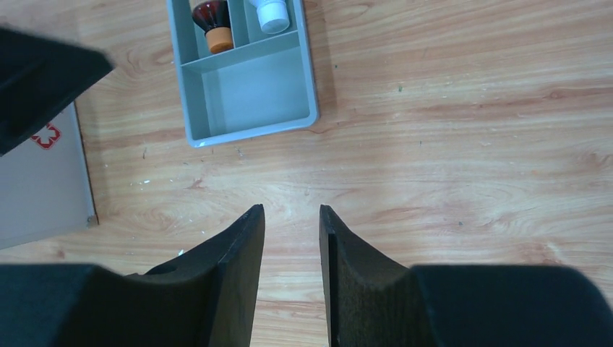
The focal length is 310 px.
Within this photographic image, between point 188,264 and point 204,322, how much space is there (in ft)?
0.066

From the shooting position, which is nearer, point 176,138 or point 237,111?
point 237,111

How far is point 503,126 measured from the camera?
0.267 metres

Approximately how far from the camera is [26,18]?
0.440 m

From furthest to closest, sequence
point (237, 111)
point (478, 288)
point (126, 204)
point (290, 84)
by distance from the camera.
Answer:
point (126, 204)
point (237, 111)
point (290, 84)
point (478, 288)

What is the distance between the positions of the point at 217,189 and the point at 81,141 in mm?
223

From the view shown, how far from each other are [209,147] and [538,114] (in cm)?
32.3

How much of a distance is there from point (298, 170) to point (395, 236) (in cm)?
11.7

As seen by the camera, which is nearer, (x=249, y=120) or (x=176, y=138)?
(x=249, y=120)

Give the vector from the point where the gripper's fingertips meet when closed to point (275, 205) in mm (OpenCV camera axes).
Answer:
(-24, 17, 189)

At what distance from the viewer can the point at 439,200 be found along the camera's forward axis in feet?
0.940

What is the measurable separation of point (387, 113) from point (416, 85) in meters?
0.035

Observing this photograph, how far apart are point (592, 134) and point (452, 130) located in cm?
10.4

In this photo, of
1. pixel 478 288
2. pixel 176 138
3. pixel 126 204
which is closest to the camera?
pixel 478 288

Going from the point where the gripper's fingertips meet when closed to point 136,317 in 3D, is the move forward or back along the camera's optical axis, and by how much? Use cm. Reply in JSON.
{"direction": "back", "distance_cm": 10.6}

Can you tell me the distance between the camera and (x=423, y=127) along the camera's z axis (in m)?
0.287

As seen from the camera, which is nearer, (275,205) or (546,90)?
(546,90)

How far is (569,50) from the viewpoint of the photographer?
250 mm

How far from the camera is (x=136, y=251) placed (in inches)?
15.88

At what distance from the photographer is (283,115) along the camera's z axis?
12.94 inches

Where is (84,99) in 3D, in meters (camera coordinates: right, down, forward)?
(-0.296, -0.098, 0.416)

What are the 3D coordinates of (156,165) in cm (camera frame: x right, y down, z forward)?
(-18.3, -0.8, 38.5)

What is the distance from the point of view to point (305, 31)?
28.4cm

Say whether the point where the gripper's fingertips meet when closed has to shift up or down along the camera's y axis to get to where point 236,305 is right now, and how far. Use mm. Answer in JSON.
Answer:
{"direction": "down", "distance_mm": 18}

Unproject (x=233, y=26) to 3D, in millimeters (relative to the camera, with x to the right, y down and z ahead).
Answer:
(-69, -144, 307)

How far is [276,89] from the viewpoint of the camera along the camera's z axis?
329mm

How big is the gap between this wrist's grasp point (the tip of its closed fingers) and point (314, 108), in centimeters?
15.6
